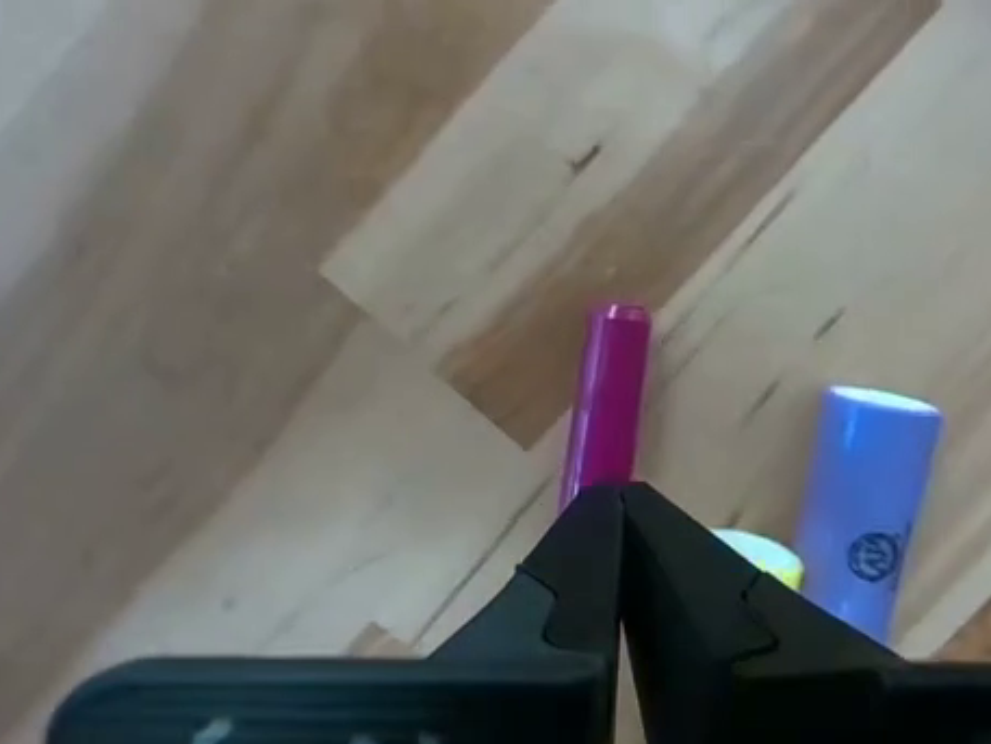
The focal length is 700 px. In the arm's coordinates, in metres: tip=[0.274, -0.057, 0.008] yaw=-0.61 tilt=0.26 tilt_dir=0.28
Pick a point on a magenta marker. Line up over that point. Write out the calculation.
Magenta marker: at (606, 402)
Where the gripper would land: (610, 499)
Offset right in the picture ≈ -0.003 m
Offset up in the picture ≈ 0.018 m
Picture right, in the arm's axes = (cos(yaw), sin(yaw)) = (cos(-0.61), sin(-0.61)) = (0.820, -0.573)
Picture up, in the arm's axes = (-sin(yaw), cos(yaw)) = (0.573, 0.820)
Move = offset right × picture right + offset up × picture up = -0.003 × (0.820, -0.573) + 0.018 × (0.573, 0.820) = (0.008, 0.016) m
New position = tip + move = (0.274, -0.057) + (0.008, 0.016) = (0.282, -0.041) m
Length of the move = √(0.008² + 0.016²) = 0.018 m
Lined up already (within 0.02 m)? 0.018 < 0.02, so yes
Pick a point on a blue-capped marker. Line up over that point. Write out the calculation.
Blue-capped marker: at (866, 510)
Where the gripper would land: (610, 499)
Offset right in the picture ≈ 0.039 m
Offset up in the picture ≈ 0.000 m
Picture right, in the arm's axes = (cos(yaw), sin(yaw)) = (cos(-0.61), sin(-0.61)) = (0.820, -0.573)
Picture up, in the arm's axes = (-sin(yaw), cos(yaw)) = (0.573, 0.820)
Move = offset right × picture right + offset up × picture up = 0.039 × (0.820, -0.573) + 0.000 × (0.573, 0.820) = (0.032, -0.022) m
New position = tip + move = (0.274, -0.057) + (0.032, -0.022) = (0.306, -0.079) m
Length of the move = √(0.032² + (-0.022)²) = 0.039 m
Lined up already (within 0.02 m)? 0.039 ≥ 0.02, so no
